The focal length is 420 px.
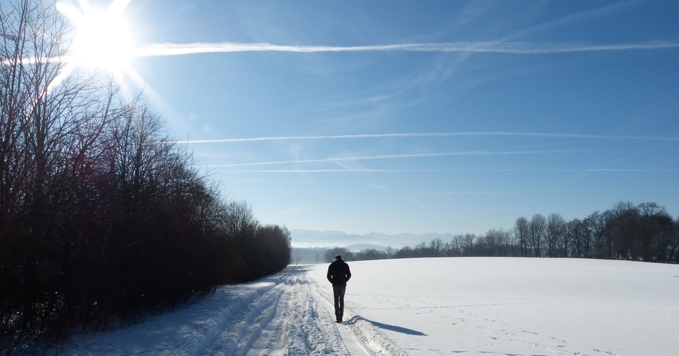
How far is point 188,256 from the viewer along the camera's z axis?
17625 millimetres

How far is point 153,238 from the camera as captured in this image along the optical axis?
1402 centimetres

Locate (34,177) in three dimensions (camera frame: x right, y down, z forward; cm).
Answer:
(-567, -2, 784)

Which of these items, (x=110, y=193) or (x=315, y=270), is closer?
(x=110, y=193)

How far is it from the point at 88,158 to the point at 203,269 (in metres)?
11.1

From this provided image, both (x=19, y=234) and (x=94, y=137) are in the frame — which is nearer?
(x=19, y=234)

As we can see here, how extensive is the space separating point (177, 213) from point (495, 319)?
40.0 feet

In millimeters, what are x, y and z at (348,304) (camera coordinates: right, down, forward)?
(372, 5368, 17906)

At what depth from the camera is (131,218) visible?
1209 cm

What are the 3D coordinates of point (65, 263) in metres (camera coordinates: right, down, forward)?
(-5.70, 1.78, 8.77)

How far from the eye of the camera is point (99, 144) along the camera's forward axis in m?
9.95

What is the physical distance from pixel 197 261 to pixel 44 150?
10.9 meters

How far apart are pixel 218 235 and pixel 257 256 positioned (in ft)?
75.8

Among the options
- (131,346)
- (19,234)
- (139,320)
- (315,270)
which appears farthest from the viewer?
(315,270)

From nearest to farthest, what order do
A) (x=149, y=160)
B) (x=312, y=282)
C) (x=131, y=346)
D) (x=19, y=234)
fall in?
(x=19, y=234) < (x=131, y=346) < (x=149, y=160) < (x=312, y=282)

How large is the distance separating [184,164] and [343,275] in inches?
462

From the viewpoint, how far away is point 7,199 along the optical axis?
7.06m

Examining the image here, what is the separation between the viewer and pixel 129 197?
13852 millimetres

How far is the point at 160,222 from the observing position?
15016 mm

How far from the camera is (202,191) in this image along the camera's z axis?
21.1 m

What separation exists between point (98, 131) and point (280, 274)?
6206 centimetres

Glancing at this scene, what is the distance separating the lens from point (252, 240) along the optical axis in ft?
155
